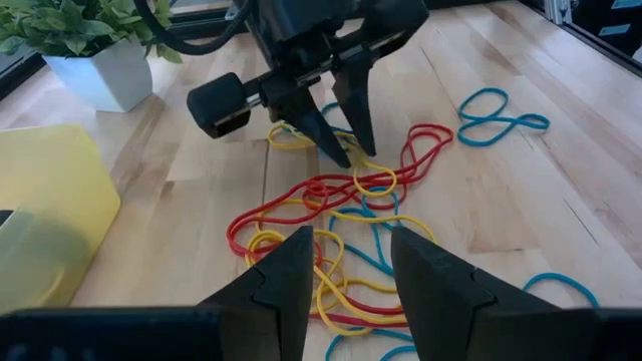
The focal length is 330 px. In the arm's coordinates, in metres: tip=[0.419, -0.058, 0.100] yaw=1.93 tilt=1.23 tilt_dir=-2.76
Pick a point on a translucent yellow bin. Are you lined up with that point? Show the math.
Translucent yellow bin: pixel (58, 195)
Going straight down, the gripper lands at: (356, 350)
Error right in the picture ≈ -0.172 m
Error up in the picture ≈ 0.071 m
Picture right, in the arm's axes = (cos(yaw), sin(yaw)) = (cos(1.93), sin(1.93)) = (-0.352, 0.936)
Picture up, in the arm's axes = (-sin(yaw), cos(yaw)) = (-0.936, -0.352)
Move = error right · picture right + error up · picture up = -0.172 · (-0.352, 0.936) + 0.071 · (-0.936, -0.352) = (-0.006, -0.186) m
New position = tip + move = (0.419, -0.058) + (-0.006, -0.186) = (0.413, -0.244) m
Distance to move = √((-0.006)² + (-0.186)²) = 0.186 m
Lined up (within 0.02 m)? 0.186 ≥ 0.02, so no
